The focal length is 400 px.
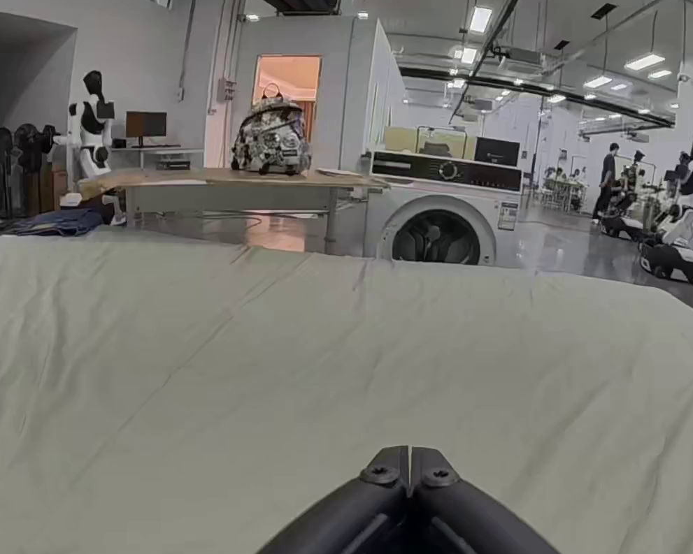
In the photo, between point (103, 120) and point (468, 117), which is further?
point (468, 117)

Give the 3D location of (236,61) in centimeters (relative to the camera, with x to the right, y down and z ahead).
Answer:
(-199.5, -363.6, 606.2)

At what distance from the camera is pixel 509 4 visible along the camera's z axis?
16.904ft

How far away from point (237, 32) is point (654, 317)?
7.14m

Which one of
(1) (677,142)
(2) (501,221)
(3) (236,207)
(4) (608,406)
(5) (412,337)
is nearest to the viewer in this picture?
(4) (608,406)

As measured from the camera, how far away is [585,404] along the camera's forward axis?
41.2 cm

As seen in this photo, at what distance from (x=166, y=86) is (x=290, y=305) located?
6408mm

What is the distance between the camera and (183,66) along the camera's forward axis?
5577 millimetres

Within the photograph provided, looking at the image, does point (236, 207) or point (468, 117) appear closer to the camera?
point (236, 207)

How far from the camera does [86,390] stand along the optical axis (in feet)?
1.31

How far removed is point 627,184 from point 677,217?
2.68 meters

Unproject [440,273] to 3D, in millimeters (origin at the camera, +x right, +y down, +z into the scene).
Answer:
(219, -8, 913)

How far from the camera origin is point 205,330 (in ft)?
1.88

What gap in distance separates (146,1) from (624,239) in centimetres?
846.7

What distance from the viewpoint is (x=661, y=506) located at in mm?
247

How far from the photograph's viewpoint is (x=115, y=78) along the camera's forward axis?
179.26 inches

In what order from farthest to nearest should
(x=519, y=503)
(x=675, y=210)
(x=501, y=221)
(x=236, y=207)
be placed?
(x=675, y=210) > (x=501, y=221) > (x=236, y=207) > (x=519, y=503)

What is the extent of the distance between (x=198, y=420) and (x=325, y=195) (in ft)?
3.84

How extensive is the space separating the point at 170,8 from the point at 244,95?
2041mm

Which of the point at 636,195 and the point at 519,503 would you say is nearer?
the point at 519,503

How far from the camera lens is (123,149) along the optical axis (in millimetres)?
4924

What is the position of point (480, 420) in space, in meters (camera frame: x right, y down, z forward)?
(0.143, 0.159, 0.400)

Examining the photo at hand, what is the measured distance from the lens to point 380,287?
2.592 feet
